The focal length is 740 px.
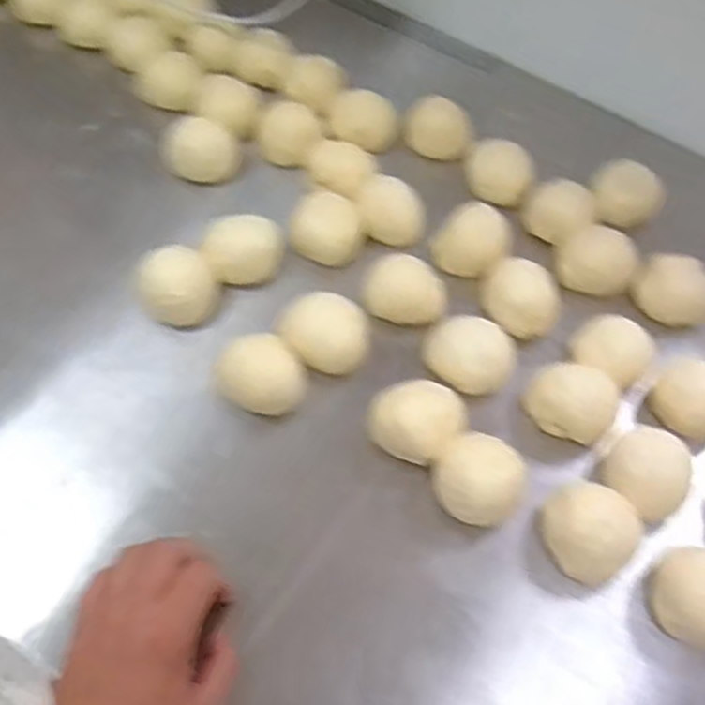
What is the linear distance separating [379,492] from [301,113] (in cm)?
36.8

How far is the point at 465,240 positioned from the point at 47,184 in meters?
0.362

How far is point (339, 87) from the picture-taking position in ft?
2.274

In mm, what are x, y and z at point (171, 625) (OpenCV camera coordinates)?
(-97, 147, 399)

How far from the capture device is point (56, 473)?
482mm

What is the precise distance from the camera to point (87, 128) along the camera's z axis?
0.689 m

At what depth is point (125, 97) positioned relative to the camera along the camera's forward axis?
0.715 metres

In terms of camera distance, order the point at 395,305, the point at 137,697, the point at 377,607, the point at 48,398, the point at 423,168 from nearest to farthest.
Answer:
the point at 137,697
the point at 377,607
the point at 48,398
the point at 395,305
the point at 423,168

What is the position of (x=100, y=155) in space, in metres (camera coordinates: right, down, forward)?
(-0.227, -0.178, 0.670)

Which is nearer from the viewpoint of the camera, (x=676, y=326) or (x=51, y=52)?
(x=676, y=326)

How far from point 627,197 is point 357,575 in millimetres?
412

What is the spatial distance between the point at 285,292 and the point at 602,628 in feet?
1.093

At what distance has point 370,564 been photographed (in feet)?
1.557

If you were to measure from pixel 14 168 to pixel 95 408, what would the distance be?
271 millimetres

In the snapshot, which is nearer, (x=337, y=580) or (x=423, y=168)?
(x=337, y=580)

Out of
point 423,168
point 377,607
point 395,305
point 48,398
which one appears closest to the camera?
point 377,607

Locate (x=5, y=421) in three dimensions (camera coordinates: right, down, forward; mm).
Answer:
(-229, 46, 491)

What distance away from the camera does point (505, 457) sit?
48.2 centimetres

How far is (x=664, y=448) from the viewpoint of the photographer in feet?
1.630

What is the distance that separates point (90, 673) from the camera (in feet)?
1.263

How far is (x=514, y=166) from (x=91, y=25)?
1.463 feet

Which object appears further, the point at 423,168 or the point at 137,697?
the point at 423,168

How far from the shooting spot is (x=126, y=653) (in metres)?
0.383
